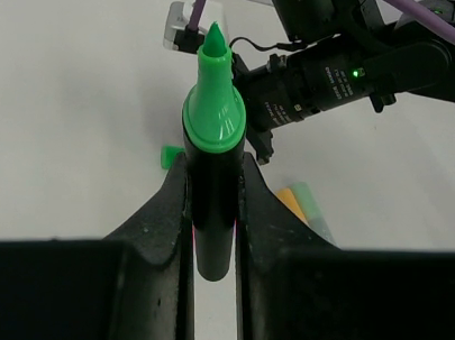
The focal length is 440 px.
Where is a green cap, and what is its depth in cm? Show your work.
Pixel: (212, 111)
Endpoints: (198, 50), (222, 152)
Span in the image = √((222 − 198)² + (152 − 50)²) = 105 px
Actual span ≈ 2.6 cm
Depth = focal length × actual span ÷ span in the image = 440 × 2.6 ÷ 105 = 10.9 cm
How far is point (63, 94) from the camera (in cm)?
45.7
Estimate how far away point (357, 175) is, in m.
0.58
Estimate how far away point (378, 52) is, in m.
0.32
